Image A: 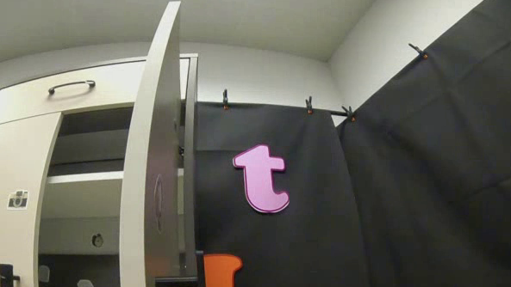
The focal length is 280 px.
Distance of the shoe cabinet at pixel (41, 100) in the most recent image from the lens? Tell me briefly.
47.2 cm or so.
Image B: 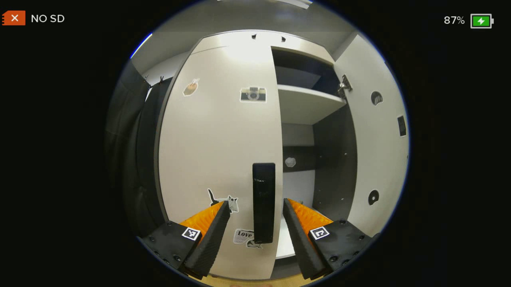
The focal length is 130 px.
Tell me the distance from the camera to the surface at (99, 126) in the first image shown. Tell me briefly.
Roughly 54.3 cm from the viewpoint.
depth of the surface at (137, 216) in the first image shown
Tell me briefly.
14.9 cm or so.
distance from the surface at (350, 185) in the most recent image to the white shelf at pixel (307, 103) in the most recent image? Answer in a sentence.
It comes to 31.2 cm.
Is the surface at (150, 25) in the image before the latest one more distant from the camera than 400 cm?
No.
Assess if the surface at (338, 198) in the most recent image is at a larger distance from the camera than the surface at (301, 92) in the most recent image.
Yes.
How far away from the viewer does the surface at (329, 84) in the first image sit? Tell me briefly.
213.2 cm, roughly.
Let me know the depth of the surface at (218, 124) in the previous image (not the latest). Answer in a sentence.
I'd estimate 110.5 cm.
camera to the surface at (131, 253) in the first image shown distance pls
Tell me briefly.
13.6 cm.
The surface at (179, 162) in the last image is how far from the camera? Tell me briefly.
Roughly 21.0 cm from the viewpoint.
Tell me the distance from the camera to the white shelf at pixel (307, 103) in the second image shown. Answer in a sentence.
It's about 33.9 cm away.
